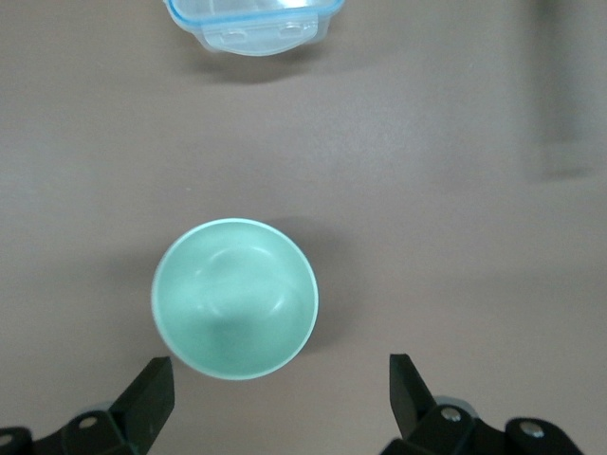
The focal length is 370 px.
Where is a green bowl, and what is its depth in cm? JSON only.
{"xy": [234, 291], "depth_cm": 34.1}
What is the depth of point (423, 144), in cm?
33.3
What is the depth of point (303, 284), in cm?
32.6
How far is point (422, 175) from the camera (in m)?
0.336
